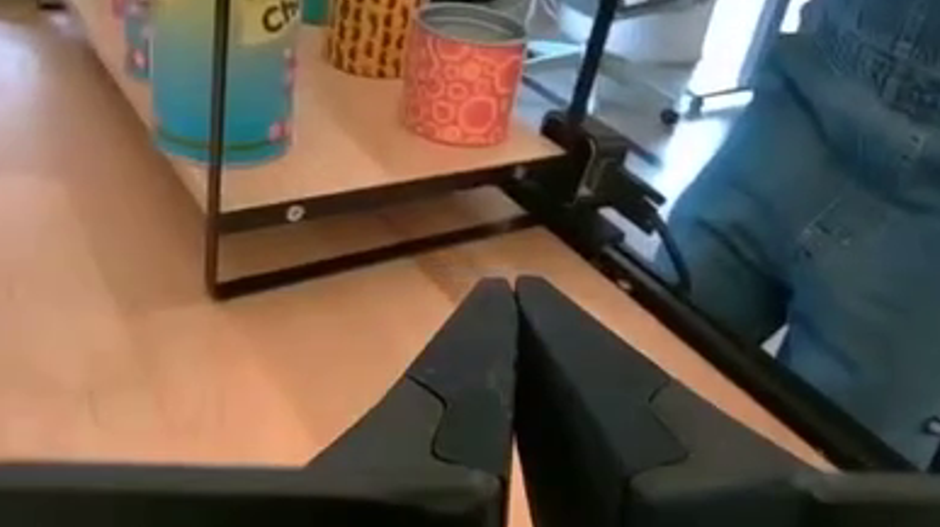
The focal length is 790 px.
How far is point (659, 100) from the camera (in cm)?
280.2
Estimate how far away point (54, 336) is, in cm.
30.9
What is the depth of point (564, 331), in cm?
8.6
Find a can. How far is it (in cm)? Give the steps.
Location: (465, 57)
Edge pixels: (407, 63), (518, 86)
Apparent size = √((518 - 407)² + (86 - 63)²) = 113 px
Physical size ≈ 6.0 cm
Distance from the camera = focal length × physical size / apparent size = 790 × 6.0 / 113 = 41.9 cm
